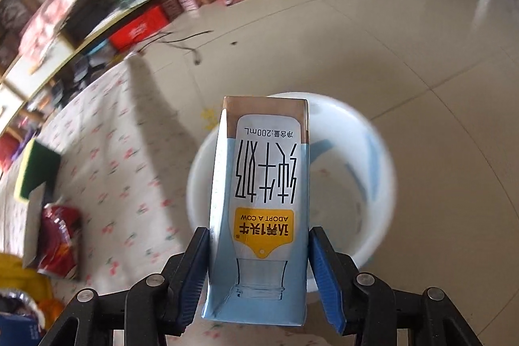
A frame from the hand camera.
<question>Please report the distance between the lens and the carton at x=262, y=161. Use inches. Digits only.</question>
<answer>4.9</answer>
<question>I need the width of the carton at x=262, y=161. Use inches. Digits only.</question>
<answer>1.9</answer>
